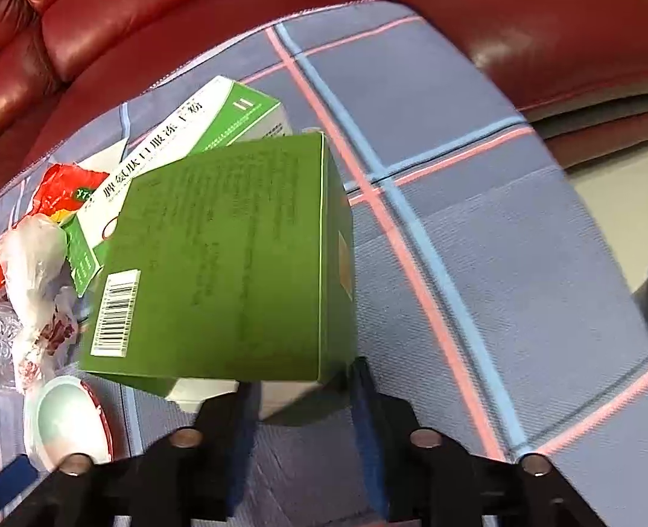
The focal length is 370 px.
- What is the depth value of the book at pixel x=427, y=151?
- This photo doesn't show any book.
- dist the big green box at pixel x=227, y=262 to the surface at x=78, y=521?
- 86 mm
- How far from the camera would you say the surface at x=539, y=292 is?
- 147 mm
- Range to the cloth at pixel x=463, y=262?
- 163 mm
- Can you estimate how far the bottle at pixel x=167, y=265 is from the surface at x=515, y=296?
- I can't find the bottle in this picture.
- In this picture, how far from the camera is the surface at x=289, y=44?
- 289 mm
